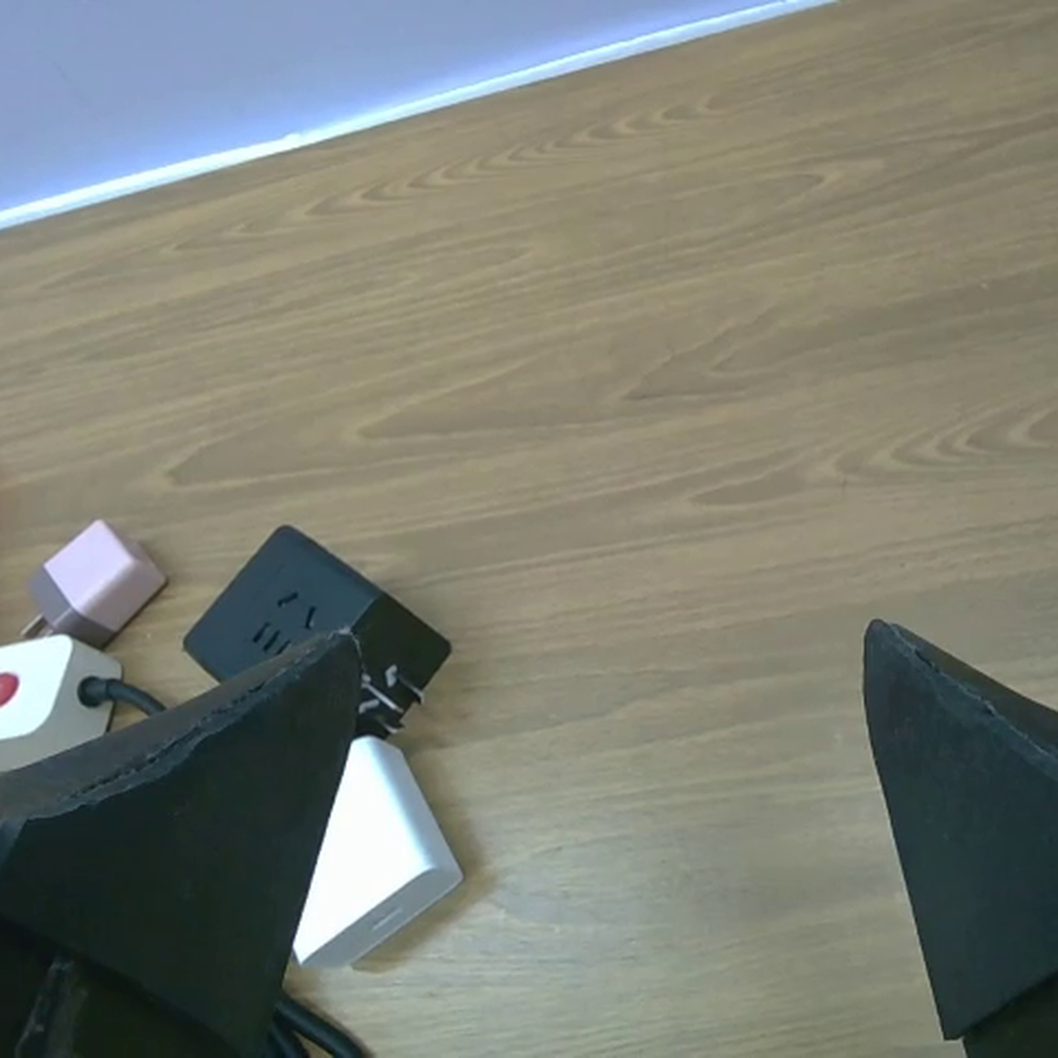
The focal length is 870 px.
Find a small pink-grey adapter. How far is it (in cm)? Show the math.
Position in the image: (98, 583)
Edge pixels: (50, 560), (120, 627)
Size in pixels = √((120 - 50)² + (627 - 560)²) = 97 px
Physical size ≈ 4.4 cm
Depth = focal length · physical size / size in pixels = 870 · 4.4 / 97 = 39.5 cm
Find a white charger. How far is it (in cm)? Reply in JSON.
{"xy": [386, 865], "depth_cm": 28.4}
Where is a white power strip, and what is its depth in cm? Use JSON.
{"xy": [5, 706], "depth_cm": 35.4}
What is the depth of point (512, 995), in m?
0.284
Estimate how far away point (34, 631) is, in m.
0.396
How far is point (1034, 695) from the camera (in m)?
0.285
